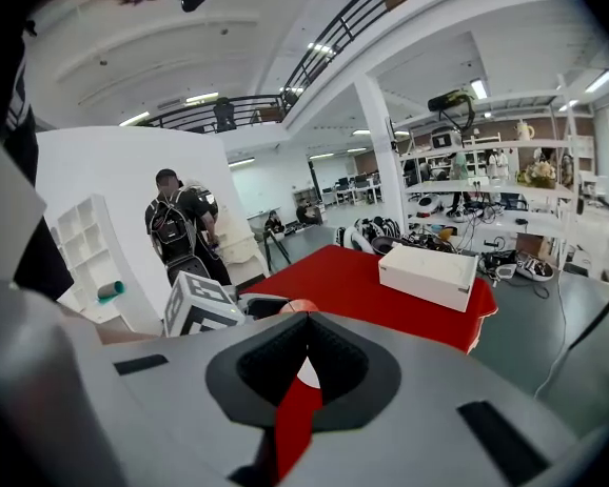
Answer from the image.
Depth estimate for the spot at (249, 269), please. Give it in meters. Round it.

2.2

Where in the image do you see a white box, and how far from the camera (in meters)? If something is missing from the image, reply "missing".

(429, 271), 0.3 m

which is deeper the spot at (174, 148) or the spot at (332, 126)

spot at (332, 126)

